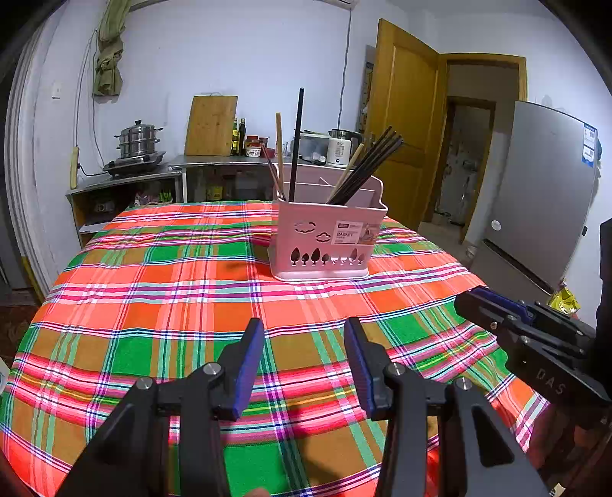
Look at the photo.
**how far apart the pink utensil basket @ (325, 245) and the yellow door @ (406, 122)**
It's about 168.3 centimeters.

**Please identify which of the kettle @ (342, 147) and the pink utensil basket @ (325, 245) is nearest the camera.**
Pretty sure it's the pink utensil basket.

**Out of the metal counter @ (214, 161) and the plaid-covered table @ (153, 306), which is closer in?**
The plaid-covered table is nearer the lens.

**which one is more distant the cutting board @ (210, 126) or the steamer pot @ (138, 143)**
The cutting board.

